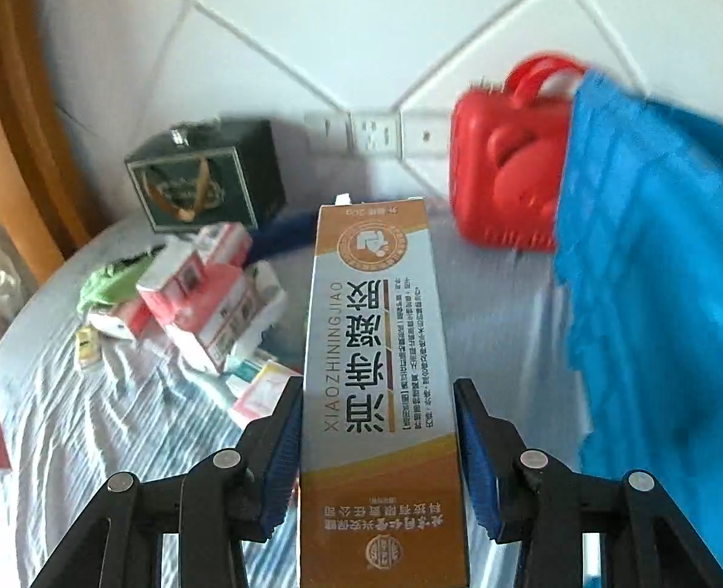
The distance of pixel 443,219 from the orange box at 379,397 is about 51.1 centimeters.
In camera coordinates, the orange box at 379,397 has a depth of 11.0 centimeters.
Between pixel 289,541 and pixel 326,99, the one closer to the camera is pixel 289,541.
